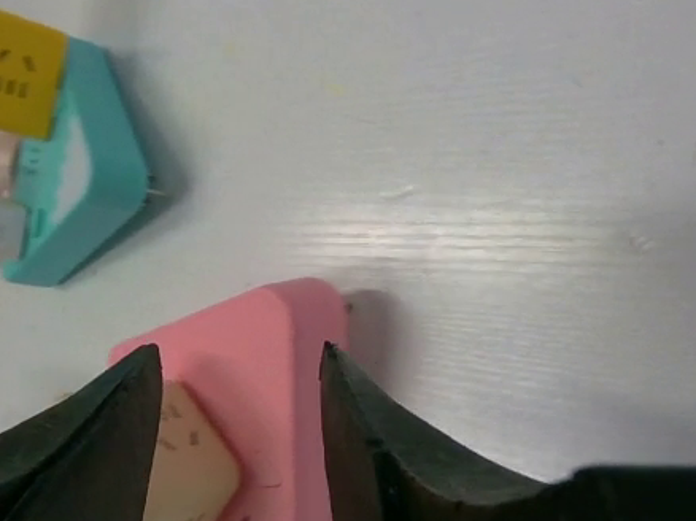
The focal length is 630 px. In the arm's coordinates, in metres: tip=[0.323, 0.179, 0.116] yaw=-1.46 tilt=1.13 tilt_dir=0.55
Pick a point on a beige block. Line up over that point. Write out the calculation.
Beige block: at (196, 474)
Spot straight below the gripper: (445, 353)
Gap right in the picture ≈ -0.065 m
Gap up in the picture ≈ -0.044 m
Picture right, in the arm's axes = (cos(yaw), sin(yaw)) = (cos(-1.46), sin(-1.46)) = (0.111, -0.994)
Picture up, in the arm's axes = (-sin(yaw), cos(yaw)) = (0.994, 0.111)
Move = gap right · picture right + gap up · picture up = -0.065 · (0.111, -0.994) + (-0.044) · (0.994, 0.111) = (-0.051, 0.060) m
Target = tip + move = (0.323, 0.179) + (-0.051, 0.060) = (0.272, 0.239) m
Distance to move = √((-0.051)² + 0.060²) = 0.079 m
Already lined up (within 0.02 m)? 0.079 ≥ 0.02, so no
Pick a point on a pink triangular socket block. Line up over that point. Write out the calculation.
Pink triangular socket block: at (245, 355)
Spot straight below the gripper: (445, 353)
Gap right in the picture ≈ -0.057 m
Gap up in the picture ≈ -0.002 m
Picture right, in the arm's axes = (cos(yaw), sin(yaw)) = (cos(-1.46), sin(-1.46)) = (0.111, -0.994)
Picture up, in the arm's axes = (-sin(yaw), cos(yaw)) = (0.994, 0.111)
Move = gap right · picture right + gap up · picture up = -0.057 · (0.111, -0.994) + (-0.002) · (0.994, 0.111) = (-0.008, 0.056) m
Target = tip + move = (0.323, 0.179) + (-0.008, 0.056) = (0.315, 0.235) m
Distance to move = √((-0.008)² + 0.056²) = 0.057 m
Already lined up (within 0.02 m)? 0.057 ≥ 0.02, so no
